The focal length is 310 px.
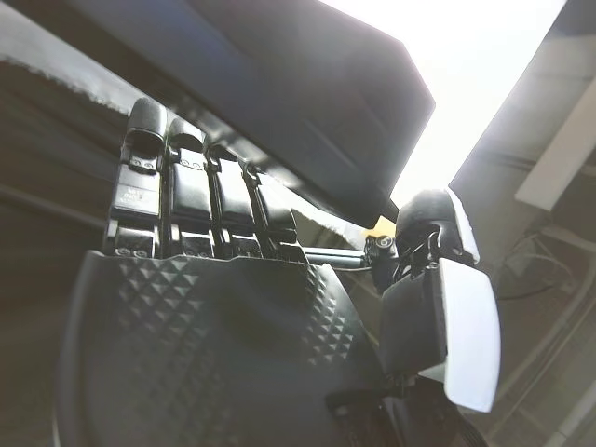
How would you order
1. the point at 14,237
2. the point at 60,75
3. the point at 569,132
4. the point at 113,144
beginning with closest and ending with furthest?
the point at 60,75 → the point at 14,237 → the point at 113,144 → the point at 569,132

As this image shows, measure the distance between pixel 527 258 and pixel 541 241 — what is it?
0.127 m

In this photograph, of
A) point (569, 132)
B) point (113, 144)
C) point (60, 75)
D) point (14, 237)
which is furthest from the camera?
point (569, 132)

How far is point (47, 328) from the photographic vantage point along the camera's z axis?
414mm

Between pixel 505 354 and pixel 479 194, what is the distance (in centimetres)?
101.9

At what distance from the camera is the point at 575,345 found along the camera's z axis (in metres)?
1.750

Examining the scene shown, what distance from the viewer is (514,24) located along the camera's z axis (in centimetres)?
60.4

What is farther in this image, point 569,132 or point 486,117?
point 569,132

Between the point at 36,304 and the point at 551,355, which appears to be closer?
the point at 36,304

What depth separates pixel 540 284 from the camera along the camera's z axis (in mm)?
1857

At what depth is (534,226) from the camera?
6.129 feet

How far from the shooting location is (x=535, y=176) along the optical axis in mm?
1716

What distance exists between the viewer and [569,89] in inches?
72.91

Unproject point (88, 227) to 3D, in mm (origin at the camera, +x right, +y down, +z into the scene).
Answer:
(-350, -29, 488)

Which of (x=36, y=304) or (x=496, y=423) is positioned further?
(x=496, y=423)

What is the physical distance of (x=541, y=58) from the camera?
199.6 cm

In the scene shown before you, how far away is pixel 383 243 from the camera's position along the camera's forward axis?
1.339ft

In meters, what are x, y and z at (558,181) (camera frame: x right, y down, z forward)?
(1.381, -0.356, 1.667)

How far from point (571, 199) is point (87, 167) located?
232.6 cm

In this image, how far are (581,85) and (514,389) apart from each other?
1.905 metres

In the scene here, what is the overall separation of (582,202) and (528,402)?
1.219 meters

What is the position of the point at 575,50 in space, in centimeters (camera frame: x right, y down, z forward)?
(172.5, -125.8, 191.0)

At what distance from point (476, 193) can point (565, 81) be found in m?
0.876
